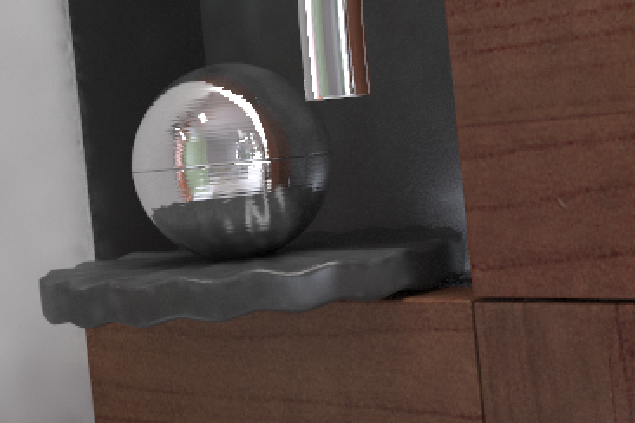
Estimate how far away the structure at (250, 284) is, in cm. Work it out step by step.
Endpoints: (41, 300), (464, 260)
Real size ≈ 22.6 cm
Size in pixels = √((464 − 41)² + (300 − 260)²) = 425 px
Focal length ≈ 1540 px
Depth = focal length × real size / size in pixels = 1540 × 22.6 / 425 = 81.9 cm
